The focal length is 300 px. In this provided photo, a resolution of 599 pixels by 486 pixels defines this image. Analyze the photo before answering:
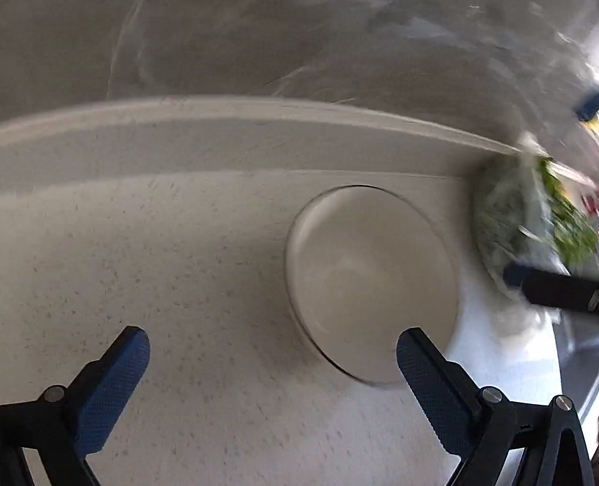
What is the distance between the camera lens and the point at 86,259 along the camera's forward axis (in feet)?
0.523

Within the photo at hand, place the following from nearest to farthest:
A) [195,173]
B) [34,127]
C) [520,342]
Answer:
[34,127] → [195,173] → [520,342]

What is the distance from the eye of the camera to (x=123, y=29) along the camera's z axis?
11.3 cm

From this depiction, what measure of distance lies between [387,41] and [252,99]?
0.107m

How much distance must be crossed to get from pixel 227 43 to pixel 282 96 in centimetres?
6.1

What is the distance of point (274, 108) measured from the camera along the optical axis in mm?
195

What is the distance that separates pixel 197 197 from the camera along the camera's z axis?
20.6 cm

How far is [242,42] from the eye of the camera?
0.496 feet

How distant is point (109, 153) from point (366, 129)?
0.640 feet

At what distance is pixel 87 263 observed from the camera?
0.159 meters

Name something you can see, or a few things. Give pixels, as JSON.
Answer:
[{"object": "bowl", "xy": [372, 283]}]

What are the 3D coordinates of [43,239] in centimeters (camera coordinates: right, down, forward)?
(-17.4, -0.3, 15.1)

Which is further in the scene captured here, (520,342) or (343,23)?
(520,342)

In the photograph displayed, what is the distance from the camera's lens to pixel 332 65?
18.6 cm

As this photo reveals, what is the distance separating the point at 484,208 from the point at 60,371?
16.50 inches

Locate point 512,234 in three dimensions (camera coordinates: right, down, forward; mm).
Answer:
(233, -10, 268)

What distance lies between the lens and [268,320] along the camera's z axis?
18.8 centimetres

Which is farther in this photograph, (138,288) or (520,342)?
(520,342)
